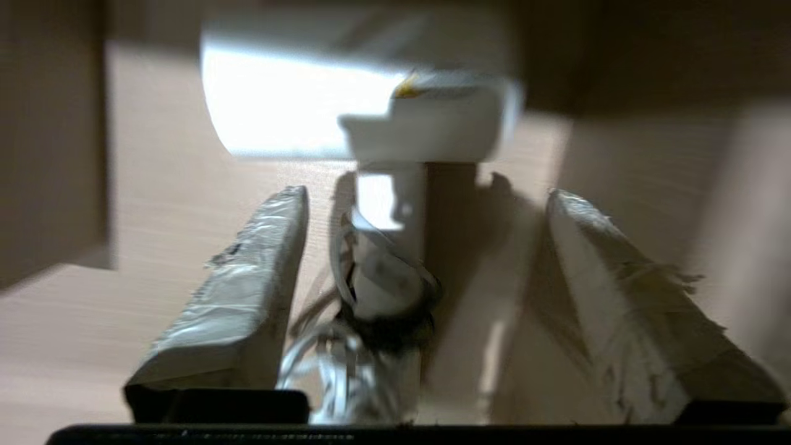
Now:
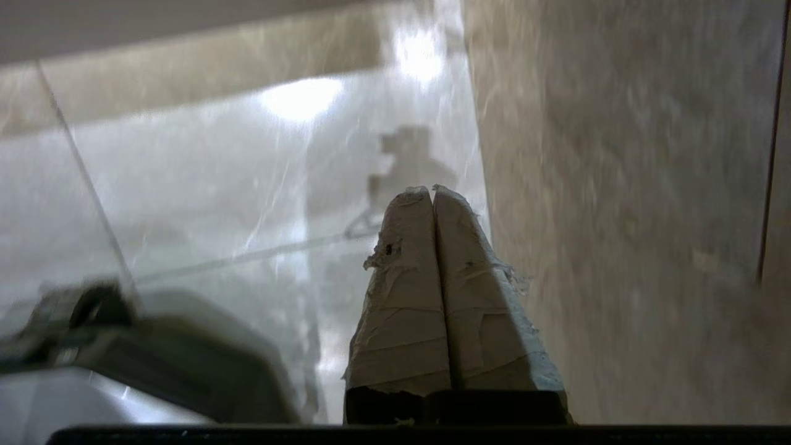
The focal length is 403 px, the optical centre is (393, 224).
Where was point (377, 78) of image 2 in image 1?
hidden
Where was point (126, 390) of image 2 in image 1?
out of view
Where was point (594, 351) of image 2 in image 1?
out of view
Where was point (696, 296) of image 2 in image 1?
out of view
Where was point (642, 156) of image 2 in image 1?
out of view
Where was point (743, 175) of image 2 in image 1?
out of view
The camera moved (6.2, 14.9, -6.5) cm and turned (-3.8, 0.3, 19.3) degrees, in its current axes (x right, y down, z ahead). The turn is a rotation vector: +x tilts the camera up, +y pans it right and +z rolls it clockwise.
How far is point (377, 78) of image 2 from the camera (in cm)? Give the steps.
Same point in image 1: hidden, so can't triangulate
Depth by eye: about 57.7 cm
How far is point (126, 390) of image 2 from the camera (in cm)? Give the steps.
Same point in image 1: out of view, so can't triangulate
Depth by eye: about 41.0 cm
